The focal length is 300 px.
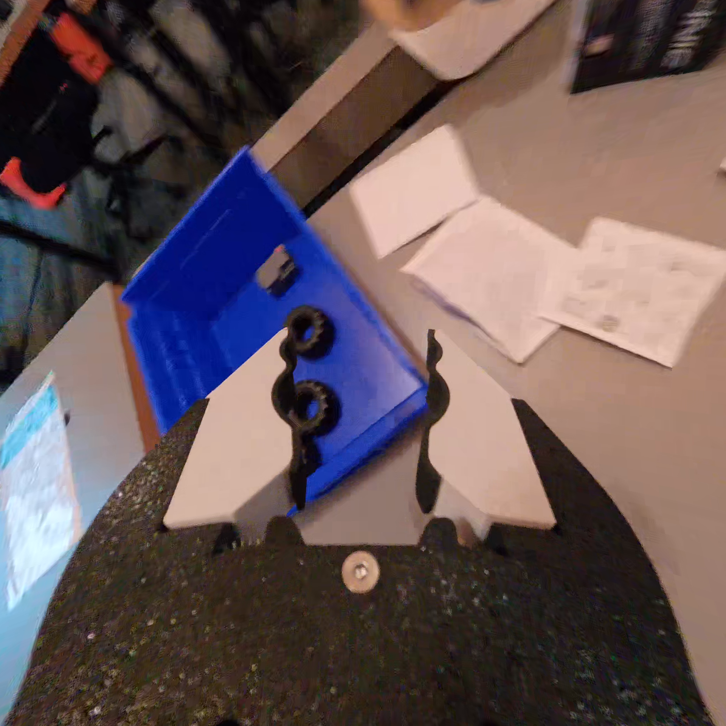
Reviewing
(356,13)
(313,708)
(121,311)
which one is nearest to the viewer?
(313,708)

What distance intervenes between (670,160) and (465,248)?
0.518 feet

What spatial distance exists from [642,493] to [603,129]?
0.290 m

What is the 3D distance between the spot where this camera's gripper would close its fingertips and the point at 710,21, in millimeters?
327

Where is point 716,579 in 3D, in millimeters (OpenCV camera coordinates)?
(219, 134, 189)

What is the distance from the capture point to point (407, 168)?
314 mm

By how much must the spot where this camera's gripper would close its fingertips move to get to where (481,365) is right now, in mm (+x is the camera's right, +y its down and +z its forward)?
(104, 17, 114)

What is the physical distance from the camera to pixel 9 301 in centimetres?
257.6

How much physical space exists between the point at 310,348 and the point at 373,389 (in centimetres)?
7.8

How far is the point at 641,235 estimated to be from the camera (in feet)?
0.746

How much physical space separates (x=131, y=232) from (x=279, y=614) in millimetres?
2392

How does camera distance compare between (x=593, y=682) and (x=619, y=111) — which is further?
(x=619, y=111)

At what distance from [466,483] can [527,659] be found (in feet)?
0.099

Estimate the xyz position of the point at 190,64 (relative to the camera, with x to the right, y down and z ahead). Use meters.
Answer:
(-0.730, -1.266, 1.292)

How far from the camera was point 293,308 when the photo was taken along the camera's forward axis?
14.24 inches

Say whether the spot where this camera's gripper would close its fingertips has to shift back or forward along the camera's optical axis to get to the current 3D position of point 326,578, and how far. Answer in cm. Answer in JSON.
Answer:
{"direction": "back", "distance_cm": 10.4}

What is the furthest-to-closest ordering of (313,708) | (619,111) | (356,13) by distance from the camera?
(356,13), (619,111), (313,708)

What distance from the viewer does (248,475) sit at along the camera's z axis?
0.229ft

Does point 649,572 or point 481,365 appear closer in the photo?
point 649,572

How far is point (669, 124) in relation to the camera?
23.7 centimetres

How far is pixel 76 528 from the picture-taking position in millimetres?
433

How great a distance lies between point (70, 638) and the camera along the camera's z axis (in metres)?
0.046

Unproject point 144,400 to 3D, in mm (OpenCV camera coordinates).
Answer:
(-309, 53, 430)

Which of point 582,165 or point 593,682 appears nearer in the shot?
point 593,682

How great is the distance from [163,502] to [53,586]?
2.019 ft

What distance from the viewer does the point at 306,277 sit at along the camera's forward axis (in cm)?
36.1

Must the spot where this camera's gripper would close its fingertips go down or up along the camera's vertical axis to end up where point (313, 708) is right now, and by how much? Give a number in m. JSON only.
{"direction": "down", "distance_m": 0.057}
